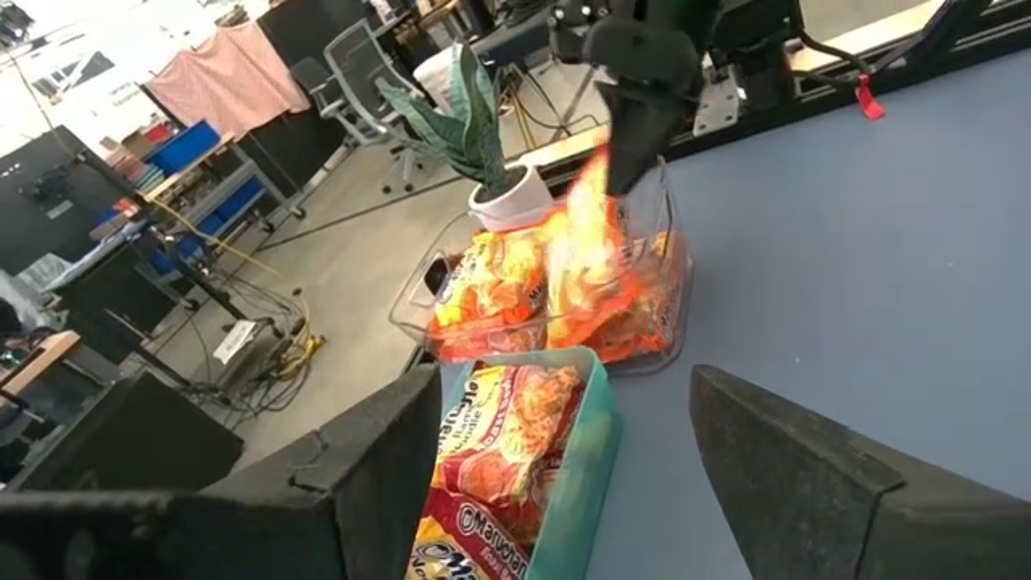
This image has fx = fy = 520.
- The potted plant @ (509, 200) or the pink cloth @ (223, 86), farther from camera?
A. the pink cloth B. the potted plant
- A
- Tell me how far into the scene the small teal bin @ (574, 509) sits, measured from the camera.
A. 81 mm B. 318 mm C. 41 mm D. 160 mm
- B
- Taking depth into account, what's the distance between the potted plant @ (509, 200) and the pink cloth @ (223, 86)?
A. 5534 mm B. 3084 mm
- A
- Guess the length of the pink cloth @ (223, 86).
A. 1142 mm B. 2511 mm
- A
